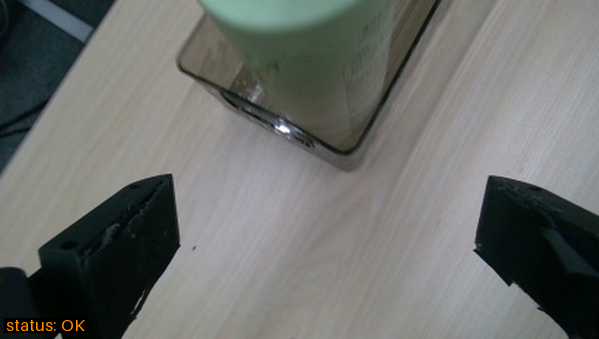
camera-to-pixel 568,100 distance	24 centimeters.
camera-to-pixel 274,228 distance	28 centimeters.
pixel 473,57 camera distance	27 centimeters.
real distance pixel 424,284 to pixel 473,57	20 centimeters.
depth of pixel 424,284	24 centimeters.
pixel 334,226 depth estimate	27 centimeters.
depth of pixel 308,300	26 centimeters.
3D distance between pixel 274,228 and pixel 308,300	7 centimeters.
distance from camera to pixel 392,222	26 centimeters.
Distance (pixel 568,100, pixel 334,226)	22 centimeters.
